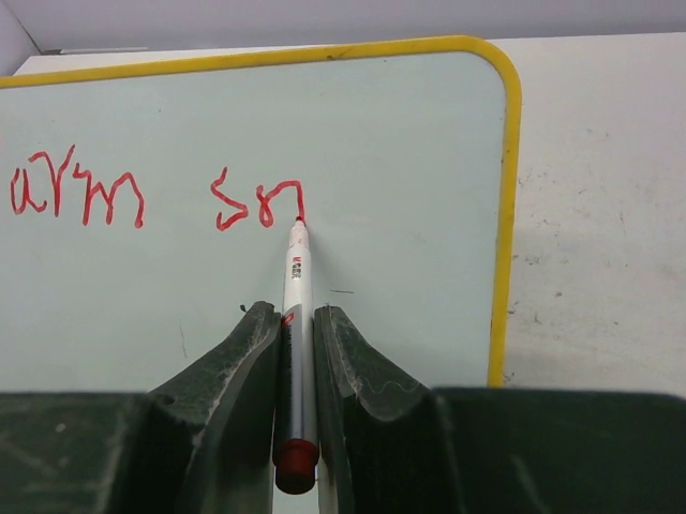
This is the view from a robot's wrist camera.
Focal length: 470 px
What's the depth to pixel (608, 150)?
45.6 cm
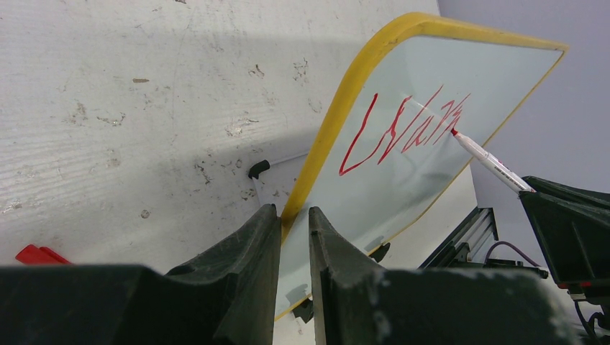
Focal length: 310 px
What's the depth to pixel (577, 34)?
63.7 cm
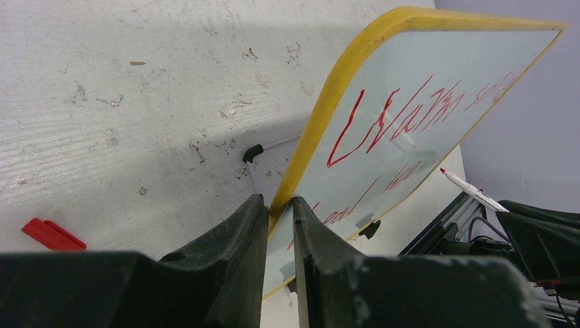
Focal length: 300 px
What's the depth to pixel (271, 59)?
34.4 cm
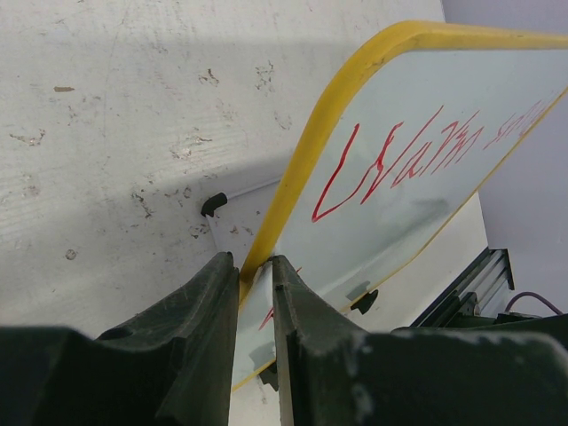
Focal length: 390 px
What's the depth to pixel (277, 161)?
38.3 cm
